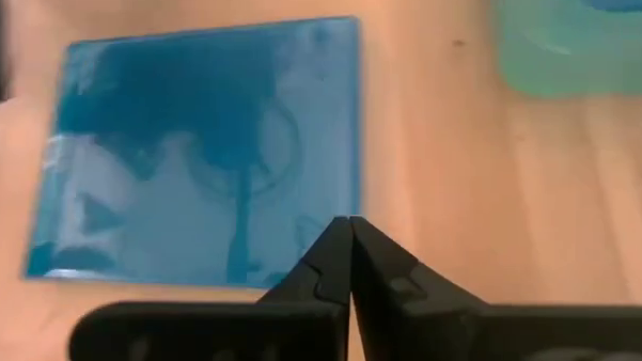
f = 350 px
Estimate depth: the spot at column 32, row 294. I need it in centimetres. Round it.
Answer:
17
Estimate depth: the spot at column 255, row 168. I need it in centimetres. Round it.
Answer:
17
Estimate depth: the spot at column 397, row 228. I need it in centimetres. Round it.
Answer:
16
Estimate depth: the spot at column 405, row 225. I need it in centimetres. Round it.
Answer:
16
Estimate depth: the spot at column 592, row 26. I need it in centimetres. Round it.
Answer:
17
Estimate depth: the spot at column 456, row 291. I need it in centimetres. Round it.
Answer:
6
